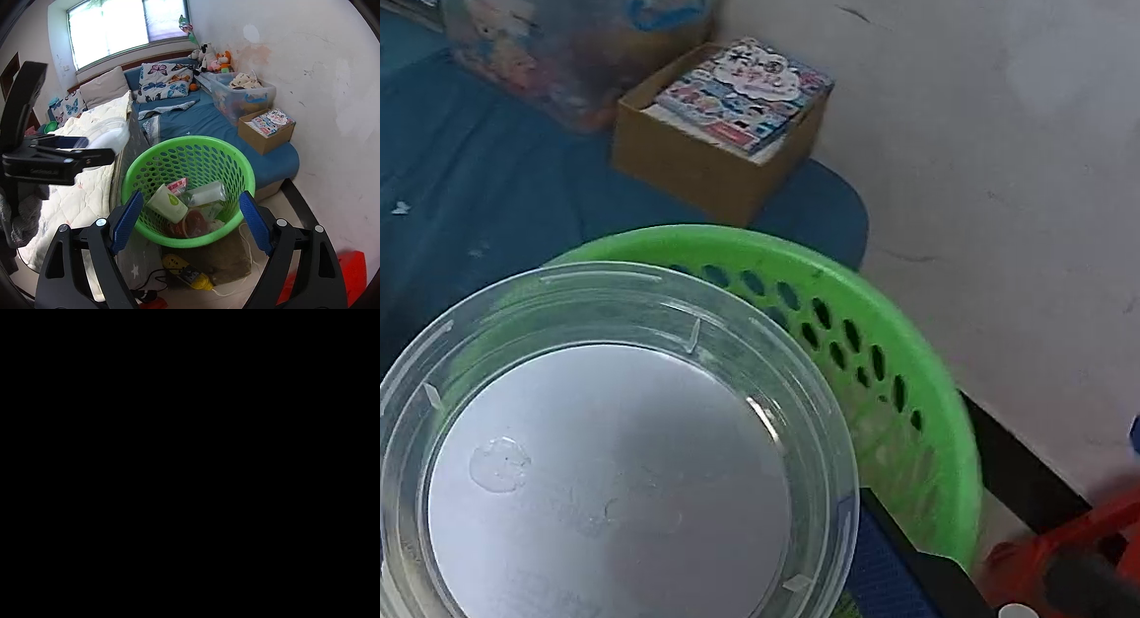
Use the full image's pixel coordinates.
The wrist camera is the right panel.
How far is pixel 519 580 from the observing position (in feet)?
0.311

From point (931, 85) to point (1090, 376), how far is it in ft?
1.587

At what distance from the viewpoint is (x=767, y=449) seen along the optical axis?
0.380ft

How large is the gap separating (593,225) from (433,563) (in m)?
0.654

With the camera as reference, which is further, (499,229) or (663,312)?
(499,229)

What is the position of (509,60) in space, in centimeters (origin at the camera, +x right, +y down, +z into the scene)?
(-36.0, -38.2, 80.7)

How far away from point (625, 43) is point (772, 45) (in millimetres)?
246

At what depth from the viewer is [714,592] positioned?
0.102 meters

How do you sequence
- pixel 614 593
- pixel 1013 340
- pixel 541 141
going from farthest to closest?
1. pixel 1013 340
2. pixel 541 141
3. pixel 614 593

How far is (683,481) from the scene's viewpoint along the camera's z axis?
11.0 cm

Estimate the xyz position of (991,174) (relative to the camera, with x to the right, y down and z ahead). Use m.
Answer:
(0.331, -0.182, 0.794)

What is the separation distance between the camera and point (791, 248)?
14.35 inches

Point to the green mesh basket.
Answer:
(883, 332)

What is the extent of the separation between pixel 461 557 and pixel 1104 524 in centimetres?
95.5

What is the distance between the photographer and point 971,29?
2.298ft

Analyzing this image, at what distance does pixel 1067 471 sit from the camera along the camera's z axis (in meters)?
0.940

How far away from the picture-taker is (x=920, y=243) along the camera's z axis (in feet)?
3.018

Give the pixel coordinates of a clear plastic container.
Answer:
[603,499]
